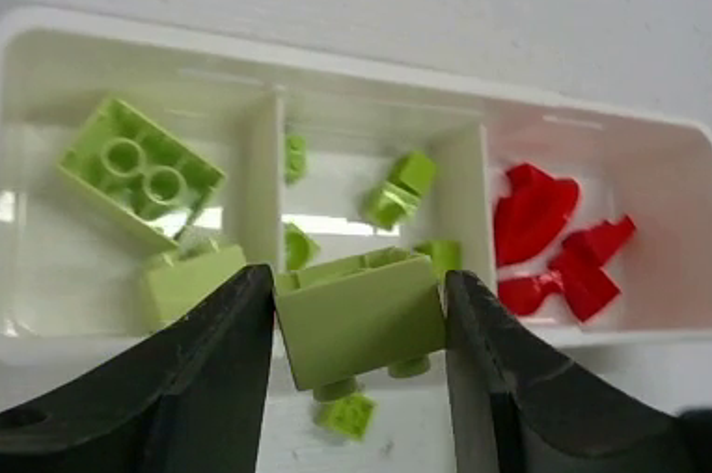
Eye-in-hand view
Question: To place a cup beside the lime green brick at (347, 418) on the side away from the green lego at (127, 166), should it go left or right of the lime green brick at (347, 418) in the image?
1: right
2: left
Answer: 1

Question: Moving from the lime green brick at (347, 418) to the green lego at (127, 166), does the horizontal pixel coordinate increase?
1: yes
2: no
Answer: 2

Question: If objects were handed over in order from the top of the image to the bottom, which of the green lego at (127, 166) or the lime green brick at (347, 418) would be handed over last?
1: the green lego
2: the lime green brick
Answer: 2

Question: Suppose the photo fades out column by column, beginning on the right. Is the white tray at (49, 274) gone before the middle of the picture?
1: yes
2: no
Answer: 2

